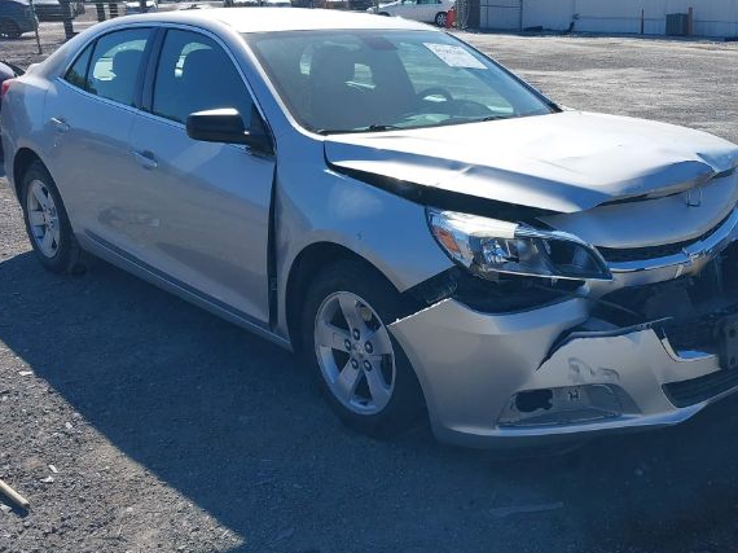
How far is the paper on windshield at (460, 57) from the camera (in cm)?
505.9
